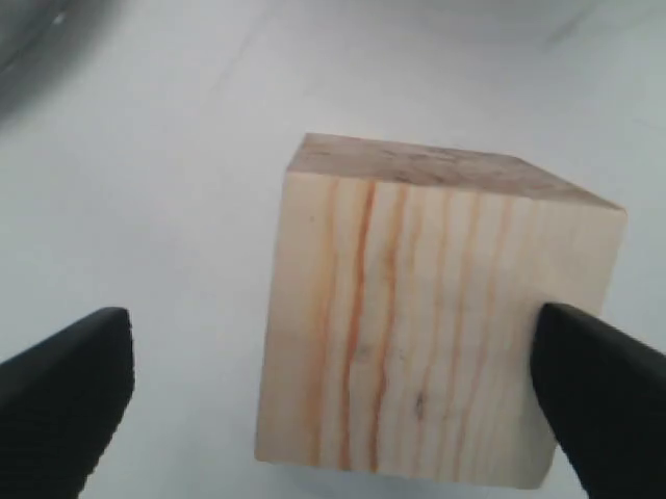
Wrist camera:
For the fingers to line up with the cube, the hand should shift 19 mm right.
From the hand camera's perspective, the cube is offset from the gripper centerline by 24 mm up.
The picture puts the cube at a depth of 118 mm.
